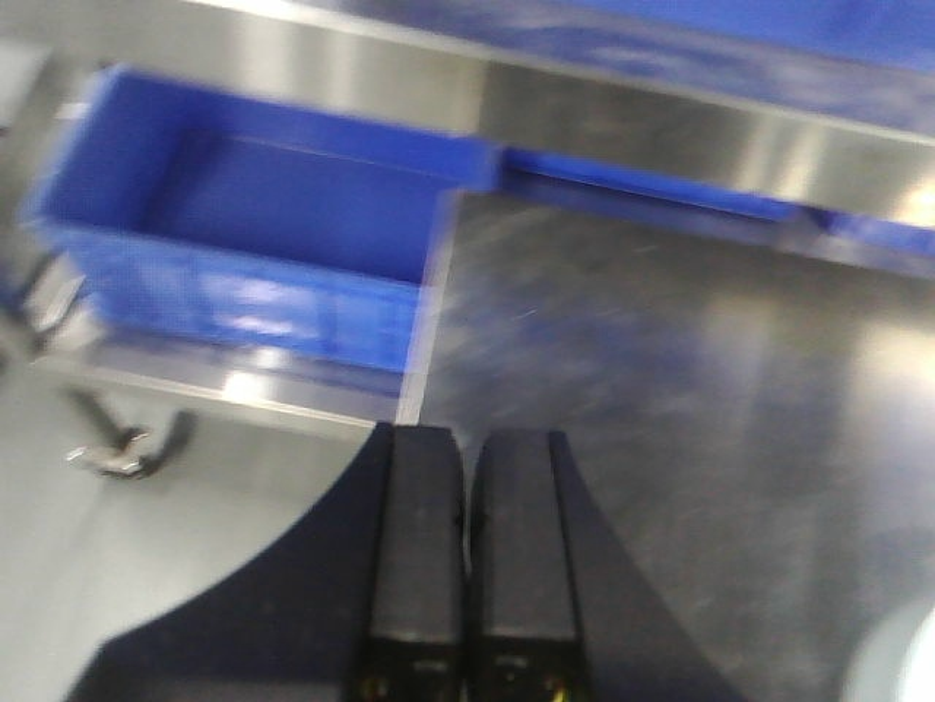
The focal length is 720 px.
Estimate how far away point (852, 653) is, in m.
0.327
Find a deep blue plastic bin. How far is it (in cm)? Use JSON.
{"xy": [219, 218], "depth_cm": 92.5}
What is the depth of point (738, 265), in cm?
44.3
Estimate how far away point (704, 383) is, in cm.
39.6
